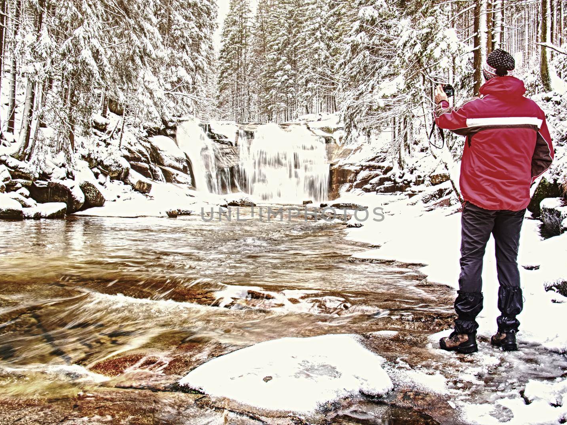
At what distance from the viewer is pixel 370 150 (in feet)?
74.4

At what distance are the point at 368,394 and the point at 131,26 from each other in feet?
60.6

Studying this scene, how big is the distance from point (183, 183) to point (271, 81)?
24979mm

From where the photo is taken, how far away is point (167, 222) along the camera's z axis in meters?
13.6

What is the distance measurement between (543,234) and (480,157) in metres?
3.67

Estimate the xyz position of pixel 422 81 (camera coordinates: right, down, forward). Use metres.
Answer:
(4.08, -3.83, 10.11)

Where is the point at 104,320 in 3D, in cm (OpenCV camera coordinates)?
(-192, 117, 380)

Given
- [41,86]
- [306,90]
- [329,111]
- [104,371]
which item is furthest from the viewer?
[329,111]

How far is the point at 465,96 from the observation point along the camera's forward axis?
10996 mm

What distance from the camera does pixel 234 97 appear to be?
163 feet

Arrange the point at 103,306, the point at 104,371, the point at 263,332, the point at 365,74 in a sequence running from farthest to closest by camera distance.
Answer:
the point at 365,74 → the point at 103,306 → the point at 263,332 → the point at 104,371

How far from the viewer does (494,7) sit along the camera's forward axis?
828 cm

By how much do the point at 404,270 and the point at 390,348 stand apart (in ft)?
10.1

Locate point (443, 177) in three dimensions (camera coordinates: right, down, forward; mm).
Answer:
(6804, -1510, 14701)

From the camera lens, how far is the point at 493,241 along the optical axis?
6024 mm

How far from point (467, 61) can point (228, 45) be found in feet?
128

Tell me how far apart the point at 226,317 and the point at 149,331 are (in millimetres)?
769

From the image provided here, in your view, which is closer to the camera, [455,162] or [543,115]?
[543,115]

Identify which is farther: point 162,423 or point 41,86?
point 41,86

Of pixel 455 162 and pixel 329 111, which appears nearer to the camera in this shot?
pixel 455 162

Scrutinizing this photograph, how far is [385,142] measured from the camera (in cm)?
2087

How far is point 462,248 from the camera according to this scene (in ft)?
9.19

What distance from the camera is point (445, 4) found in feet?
34.2
